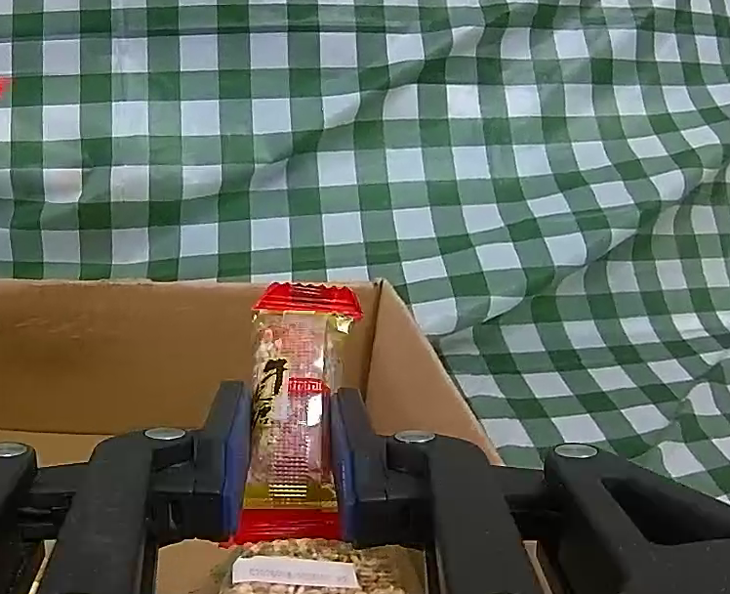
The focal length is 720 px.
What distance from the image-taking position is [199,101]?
60.2 centimetres

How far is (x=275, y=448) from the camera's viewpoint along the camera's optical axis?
12.5 cm

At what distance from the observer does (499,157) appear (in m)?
0.657

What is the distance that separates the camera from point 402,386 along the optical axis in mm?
381

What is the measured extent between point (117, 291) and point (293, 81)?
309mm

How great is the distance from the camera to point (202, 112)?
603 mm

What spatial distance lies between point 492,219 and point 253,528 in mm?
532

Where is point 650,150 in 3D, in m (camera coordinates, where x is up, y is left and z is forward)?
(0.134, -0.278, 0.660)

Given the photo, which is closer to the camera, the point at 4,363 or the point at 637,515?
the point at 637,515

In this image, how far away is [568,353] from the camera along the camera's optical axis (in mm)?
612

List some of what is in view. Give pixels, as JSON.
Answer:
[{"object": "nut packet", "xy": [314, 572]}]

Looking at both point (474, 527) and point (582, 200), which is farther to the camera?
point (582, 200)

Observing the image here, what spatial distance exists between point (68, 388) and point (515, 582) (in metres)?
0.384

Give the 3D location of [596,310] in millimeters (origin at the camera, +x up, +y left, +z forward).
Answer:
(-15, -213, 650)

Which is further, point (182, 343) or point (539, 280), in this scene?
point (539, 280)

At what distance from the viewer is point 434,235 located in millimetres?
620

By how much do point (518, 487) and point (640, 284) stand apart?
63.0 cm

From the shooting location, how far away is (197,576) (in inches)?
13.13
